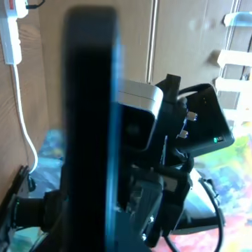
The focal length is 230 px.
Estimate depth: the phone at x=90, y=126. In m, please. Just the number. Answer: 0.051
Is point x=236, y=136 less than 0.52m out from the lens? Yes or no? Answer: No
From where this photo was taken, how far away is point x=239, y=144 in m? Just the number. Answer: 1.178
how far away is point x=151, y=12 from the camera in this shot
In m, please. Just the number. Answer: 0.871
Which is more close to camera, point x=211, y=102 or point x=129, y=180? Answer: point x=129, y=180
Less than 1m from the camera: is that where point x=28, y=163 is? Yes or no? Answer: Yes
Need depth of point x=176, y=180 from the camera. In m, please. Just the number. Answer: 0.182
